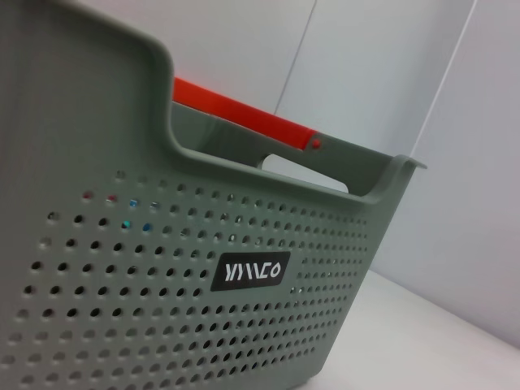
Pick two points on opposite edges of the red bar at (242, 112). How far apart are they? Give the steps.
True size ≈ 2.3 cm
Edges: (238, 124), (246, 105)
Size in pixels = √((246 − 238)² + (124 − 105)²) = 21 px
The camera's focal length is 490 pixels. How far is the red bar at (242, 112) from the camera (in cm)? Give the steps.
Depth = focal length × true size / size in pixels = 490 × 2.3 / 21 = 53.7 cm
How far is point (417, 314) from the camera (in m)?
0.733
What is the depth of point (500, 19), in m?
0.835
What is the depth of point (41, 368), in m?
0.206
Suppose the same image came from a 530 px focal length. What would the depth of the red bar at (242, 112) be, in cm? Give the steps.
Depth = focal length × true size / size in pixels = 530 × 2.3 / 21 = 58.0 cm
